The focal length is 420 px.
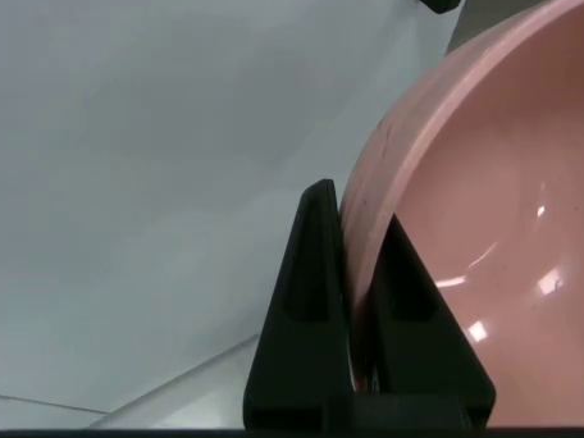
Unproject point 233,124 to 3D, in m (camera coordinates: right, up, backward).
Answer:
(-0.032, 0.052, -0.234)

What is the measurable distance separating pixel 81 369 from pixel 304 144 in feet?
0.916

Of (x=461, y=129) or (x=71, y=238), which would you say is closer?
(x=461, y=129)

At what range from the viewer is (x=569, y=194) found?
0.518ft

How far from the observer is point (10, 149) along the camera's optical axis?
182 mm

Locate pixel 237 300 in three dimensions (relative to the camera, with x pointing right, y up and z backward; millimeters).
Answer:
(-54, -82, -427)

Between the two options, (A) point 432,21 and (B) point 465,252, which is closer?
(B) point 465,252

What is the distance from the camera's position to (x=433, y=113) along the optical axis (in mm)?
86

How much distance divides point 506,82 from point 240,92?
0.432 ft

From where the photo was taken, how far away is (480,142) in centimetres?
14.9

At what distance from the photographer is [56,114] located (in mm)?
179

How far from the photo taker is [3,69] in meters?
0.156

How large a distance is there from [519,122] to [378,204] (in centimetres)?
8.8

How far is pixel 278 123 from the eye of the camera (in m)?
0.253

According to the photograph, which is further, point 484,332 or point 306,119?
point 306,119

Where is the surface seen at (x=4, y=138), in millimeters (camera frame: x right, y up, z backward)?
(-117, 33, -177)

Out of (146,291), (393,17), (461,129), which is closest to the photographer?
(461,129)

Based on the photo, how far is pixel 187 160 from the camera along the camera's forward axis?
239 mm

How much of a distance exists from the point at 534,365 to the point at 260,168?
189 millimetres

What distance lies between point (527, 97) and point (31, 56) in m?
0.175

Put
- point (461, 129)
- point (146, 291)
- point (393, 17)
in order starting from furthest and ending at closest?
point (146, 291), point (393, 17), point (461, 129)

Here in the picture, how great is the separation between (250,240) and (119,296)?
10.5 centimetres

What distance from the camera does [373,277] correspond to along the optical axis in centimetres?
9.4
